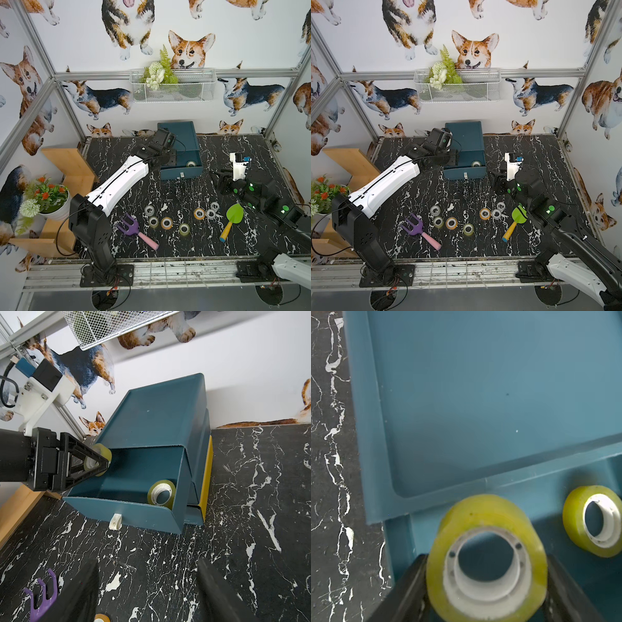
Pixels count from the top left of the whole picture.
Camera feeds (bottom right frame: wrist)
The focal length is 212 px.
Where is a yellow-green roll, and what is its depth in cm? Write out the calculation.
Location: (486, 509)
Edges: (427, 565), (547, 565)
Size in pixels = 547 - 427 = 120 px
Real size ≈ 4.6 cm
Depth = focal length * real size / size in pixels = 212 * 4.6 / 120 = 8.1 cm
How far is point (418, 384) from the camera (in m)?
0.112
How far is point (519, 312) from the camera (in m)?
0.133
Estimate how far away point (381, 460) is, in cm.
9.6
